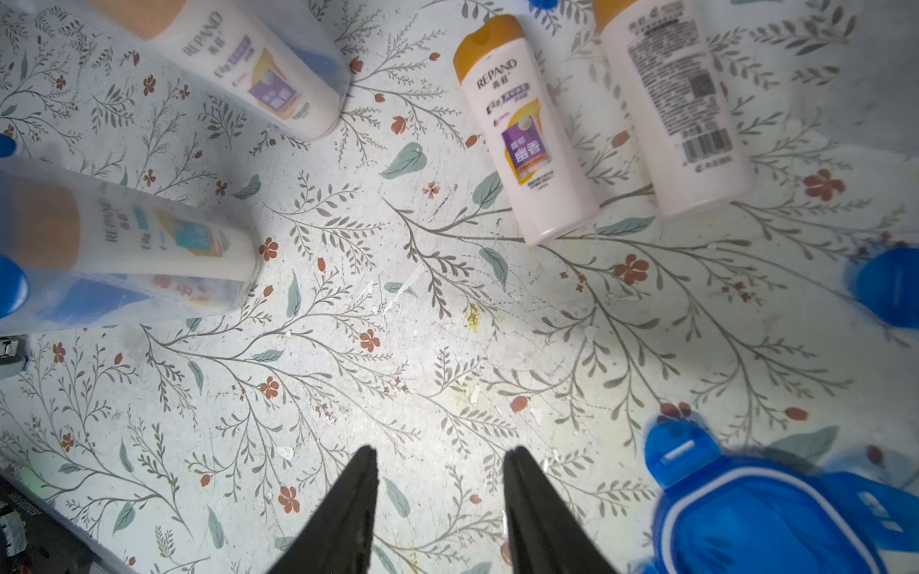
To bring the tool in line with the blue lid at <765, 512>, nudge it right.
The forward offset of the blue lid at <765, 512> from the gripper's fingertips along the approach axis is 0.03 m.
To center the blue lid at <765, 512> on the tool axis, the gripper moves 0.15 m to the right and 0.07 m down.
